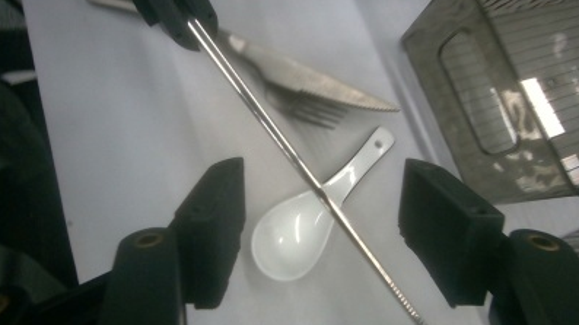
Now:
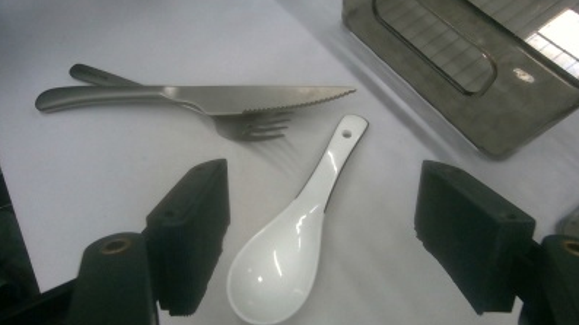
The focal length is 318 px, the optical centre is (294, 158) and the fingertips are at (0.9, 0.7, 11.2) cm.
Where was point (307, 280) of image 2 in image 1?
[317, 250]
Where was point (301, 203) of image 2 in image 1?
[326, 189]
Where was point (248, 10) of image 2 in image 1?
out of view
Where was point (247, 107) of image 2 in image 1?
[304, 87]
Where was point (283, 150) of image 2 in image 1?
[319, 137]
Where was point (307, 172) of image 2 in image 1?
[335, 165]
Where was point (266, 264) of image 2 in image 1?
[287, 229]
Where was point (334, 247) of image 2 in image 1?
[341, 232]
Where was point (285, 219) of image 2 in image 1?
[308, 198]
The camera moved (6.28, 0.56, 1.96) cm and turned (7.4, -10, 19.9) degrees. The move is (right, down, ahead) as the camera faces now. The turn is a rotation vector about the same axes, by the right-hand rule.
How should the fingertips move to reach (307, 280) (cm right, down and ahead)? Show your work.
In image 1: (317, 250)
Lens distortion: small
Corrected for the turn = (317, 250) rotated by (-7.4, 10, -19.9) degrees = (416, 275)
Parallax in x = 416 − 307 = 109 px
Pixels from centre = 416 − 294 = 122 px
Depth = (focal length × move right − pixels from centre × move ahead) ÷ parallax = (318 × 6.28 − 122 × 1.96) ÷ 109 = (1997.04 − 239.12) ÷ 109 = 1757.92 ÷ 109 = 16.1 cm
Right of the camera = (x − centre x) × depth ÷ focal length = (307 − 294) × 16.1 ÷ 318 = 0.7 cm
Down from the camera = (y − centre y) × depth ÷ focal length = (280 − 158) × 16.1 ÷ 318 = 6.2 cm
From the fingertips = (right, down, depth) − fingertips = (0.7, 6.2, 16.1) − (0.9, 0.7, 11.2) = (-0.2, 5.5, 4.9) cm
Would closing now pinch that exact spot? no
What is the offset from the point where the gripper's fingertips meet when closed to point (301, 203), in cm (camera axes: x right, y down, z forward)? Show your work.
In image 1: (326, 189)
Lens distortion: small
Corrected for the turn = (326, 189) rotated by (-7.4, 10, -19.9) degrees = (400, 209)
Parallax in x = 400 − 301 = 99 px
Pixels from centre = 400 − 294 = 106 px
Depth = (focal length × move right − pixels from centre × move ahead) ÷ parallax = (318 × 6.28 − 106 × 1.96) ÷ 99 = (1997.04 − 207.76) ÷ 99 = 1789.28 ÷ 99 = 18.1 cm
Right of the camera = (x − centre x) × depth ÷ focal length = (301 − 294) × 18.1 ÷ 318 = 0.4 cm
Down from the camera = (y − centre y) × depth ÷ focal length = (203 − 158) × 18.1 ÷ 318 = 2.6 cm
From the fingertips = (right, down, depth) − fingertips = (0.4, 2.6, 18.1) − (0.9, 0.7, 11.2) = (-0.5, 1.9, 6.9) cm
Would closing now pinch that exact spot? no
